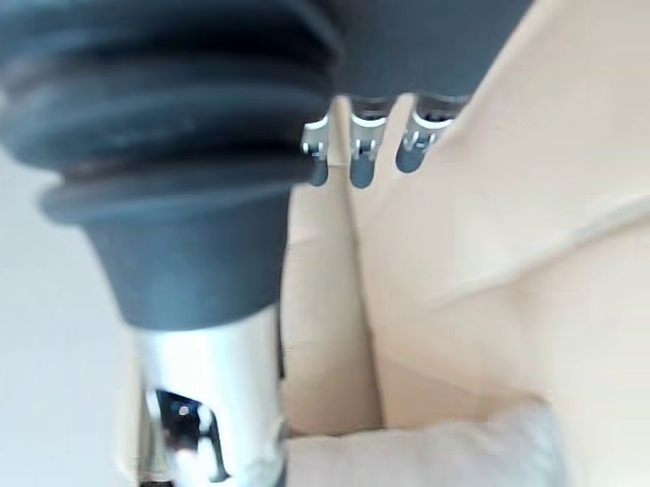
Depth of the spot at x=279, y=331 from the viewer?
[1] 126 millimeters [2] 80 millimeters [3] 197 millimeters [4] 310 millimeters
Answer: 2
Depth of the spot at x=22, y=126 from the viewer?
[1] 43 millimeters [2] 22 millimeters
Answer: 1
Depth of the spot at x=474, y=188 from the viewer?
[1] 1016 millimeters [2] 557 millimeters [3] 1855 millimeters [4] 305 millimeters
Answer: 4
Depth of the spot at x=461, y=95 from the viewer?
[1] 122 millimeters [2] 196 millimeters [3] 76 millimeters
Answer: 3
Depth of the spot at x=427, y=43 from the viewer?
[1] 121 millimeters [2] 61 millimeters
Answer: 2
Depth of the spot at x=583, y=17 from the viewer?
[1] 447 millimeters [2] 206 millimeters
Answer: 2
